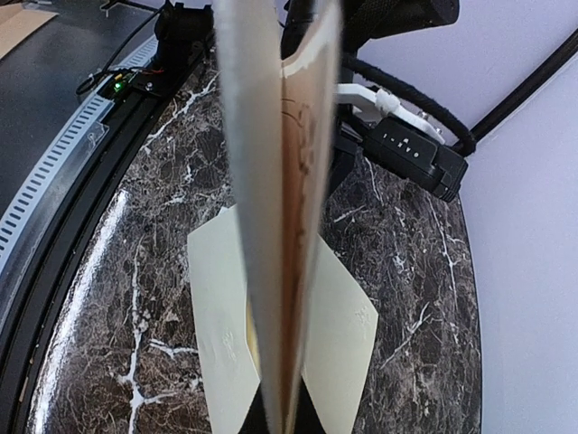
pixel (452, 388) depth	430 mm
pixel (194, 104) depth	493 mm
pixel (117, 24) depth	518 mm
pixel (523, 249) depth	517 mm
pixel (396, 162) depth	146 mm
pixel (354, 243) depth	491 mm
